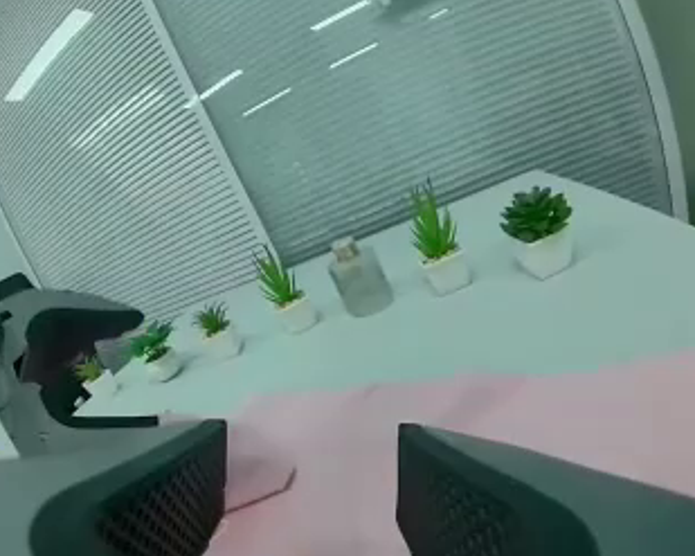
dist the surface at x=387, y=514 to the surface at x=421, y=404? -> 3.6 in
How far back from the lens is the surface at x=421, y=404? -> 10.2 in
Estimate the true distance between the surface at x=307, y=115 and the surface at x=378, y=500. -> 32.0 in
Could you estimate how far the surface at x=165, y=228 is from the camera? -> 37.5 in
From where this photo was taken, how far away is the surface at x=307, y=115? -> 31.0 in
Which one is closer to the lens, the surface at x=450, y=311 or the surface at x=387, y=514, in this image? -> the surface at x=387, y=514
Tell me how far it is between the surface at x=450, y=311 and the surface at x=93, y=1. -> 50.2 in
